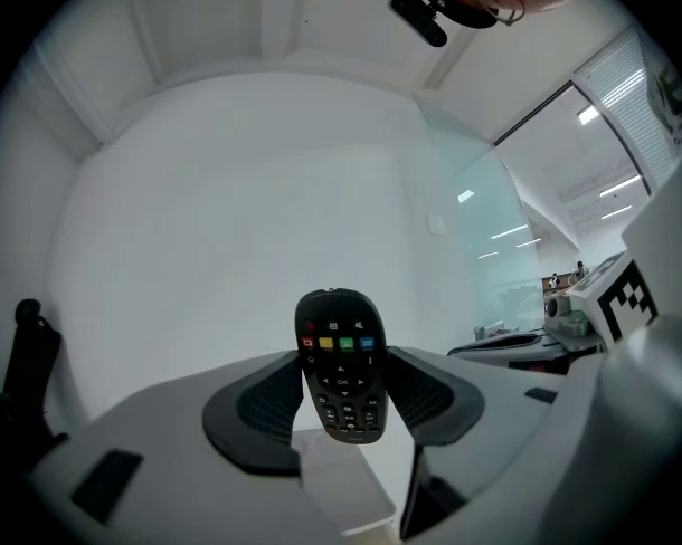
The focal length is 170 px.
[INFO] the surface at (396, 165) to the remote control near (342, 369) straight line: 31.4 in
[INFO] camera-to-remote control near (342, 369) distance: 3.2 in
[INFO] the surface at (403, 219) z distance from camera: 23.5 in
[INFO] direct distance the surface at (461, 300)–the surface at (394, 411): 19.0 in
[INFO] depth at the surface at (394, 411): 18.1 in
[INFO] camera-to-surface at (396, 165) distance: 25.2 in
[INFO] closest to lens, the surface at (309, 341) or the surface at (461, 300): The surface at (309, 341)
